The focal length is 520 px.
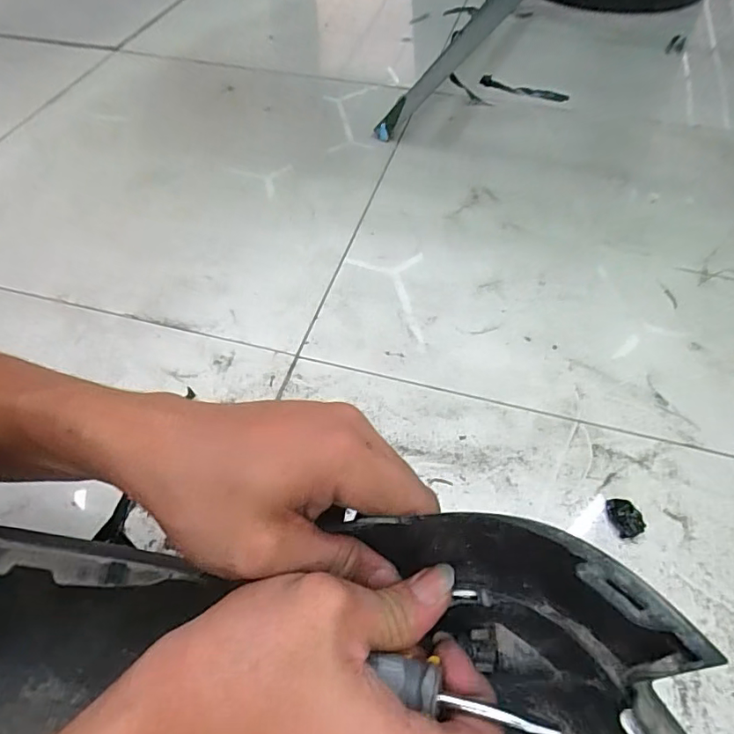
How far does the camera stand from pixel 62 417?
0.22 meters

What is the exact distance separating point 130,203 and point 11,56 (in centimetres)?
71.2

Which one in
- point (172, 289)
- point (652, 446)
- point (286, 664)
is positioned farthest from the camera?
point (172, 289)

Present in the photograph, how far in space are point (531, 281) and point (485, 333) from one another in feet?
0.32

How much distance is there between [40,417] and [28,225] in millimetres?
607

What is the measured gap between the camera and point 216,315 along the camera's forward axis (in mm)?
597

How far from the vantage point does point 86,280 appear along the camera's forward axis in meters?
0.63

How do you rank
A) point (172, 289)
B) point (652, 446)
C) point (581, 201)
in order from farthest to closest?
point (581, 201) → point (172, 289) → point (652, 446)

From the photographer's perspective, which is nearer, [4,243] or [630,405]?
[630,405]

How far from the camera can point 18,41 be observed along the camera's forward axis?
109.2 centimetres

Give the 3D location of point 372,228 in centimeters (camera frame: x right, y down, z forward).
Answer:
(0.7, -17.8, 67.5)

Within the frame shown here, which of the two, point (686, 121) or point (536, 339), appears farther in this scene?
point (686, 121)

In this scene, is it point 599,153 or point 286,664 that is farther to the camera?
point 599,153

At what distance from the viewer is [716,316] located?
578 mm

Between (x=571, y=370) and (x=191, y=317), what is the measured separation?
418 mm

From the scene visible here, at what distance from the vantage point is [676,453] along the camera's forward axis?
482 mm

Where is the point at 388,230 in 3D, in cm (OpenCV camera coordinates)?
(2.8, -17.6, 67.4)

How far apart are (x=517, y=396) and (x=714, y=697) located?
0.27m

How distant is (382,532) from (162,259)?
0.56 metres

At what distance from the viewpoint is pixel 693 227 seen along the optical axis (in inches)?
26.34

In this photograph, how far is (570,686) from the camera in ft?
0.69

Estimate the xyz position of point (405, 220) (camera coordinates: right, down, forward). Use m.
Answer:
(0.050, -0.191, 0.684)

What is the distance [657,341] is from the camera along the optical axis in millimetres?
554
